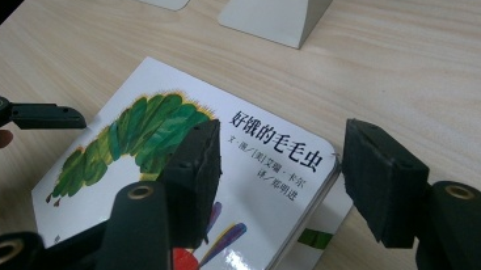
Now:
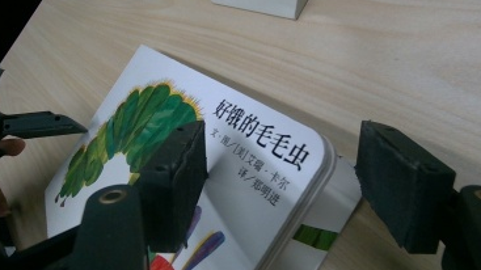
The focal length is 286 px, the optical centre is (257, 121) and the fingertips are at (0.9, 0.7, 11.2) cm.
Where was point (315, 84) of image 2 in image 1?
[315, 106]
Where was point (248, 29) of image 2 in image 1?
[254, 52]
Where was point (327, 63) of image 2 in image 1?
[325, 89]
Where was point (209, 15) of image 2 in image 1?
[215, 34]
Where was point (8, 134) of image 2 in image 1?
[12, 121]
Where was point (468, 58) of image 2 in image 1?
[438, 95]
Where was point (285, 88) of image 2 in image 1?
[288, 107]
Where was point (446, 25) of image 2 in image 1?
[422, 68]
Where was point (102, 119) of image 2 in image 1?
[104, 122]
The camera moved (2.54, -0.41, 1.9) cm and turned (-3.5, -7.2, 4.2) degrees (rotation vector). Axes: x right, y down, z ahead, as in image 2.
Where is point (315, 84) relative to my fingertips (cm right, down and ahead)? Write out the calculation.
Match in image 1: (315, 106)
Lens distortion: small
With the camera's turn undone = (315, 106) rotated by (3.5, 7.2, -4.2) degrees = (352, 82)
Shift in x = 352 - 315 = 37 px
Pixels from centre = 352 - 257 = 95 px
Depth = (focal length * move right - pixels from centre * move ahead) / shift = (286 * 2.54 - 95 * 1.9) / 37 = (726.44 - 180.5) / 37 = 545.94 / 37 = 14.8 cm
Right of the camera = (x - centre x) * depth / focal length = (315 - 257) * 14.8 / 286 = 3.0 cm
Down from the camera = (y - centre y) * depth / focal length = (84 - 121) * 14.8 / 286 = -1.9 cm
From the fingertips = (right, down, depth) - fingertips = (3.0, -1.9, 14.8) - (0.9, 0.7, 11.2) = (2.1, -2.6, 3.6) cm
Would the fingertips close on that exact spot? no
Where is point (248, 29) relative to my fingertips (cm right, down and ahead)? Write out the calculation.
Match in image 1: (254, 52)
Lens distortion: small
With the camera's turn undone = (254, 52) rotated by (3.5, 7.2, -4.2) degrees = (284, 32)
Shift in x = 284 - 248 = 36 px
Pixels from centre = 284 - 257 = 27 px
Depth = (focal length * move right - pixels from centre * move ahead) / shift = (286 * 2.54 - 27 * 1.9) / 36 = (726.44 - 51.3) / 36 = 675.14 / 36 = 18.8 cm
Right of the camera = (x - centre x) * depth / focal length = (248 - 257) * 18.8 / 286 = -0.6 cm
Down from the camera = (y - centre y) * depth / focal length = (29 - 121) * 18.8 / 286 = -6.0 cm
From the fingertips = (right, down, depth) - fingertips = (-0.6, -6.0, 18.8) - (0.9, 0.7, 11.2) = (-1.5, -6.7, 7.6) cm
Would the fingertips close on that exact spot? no
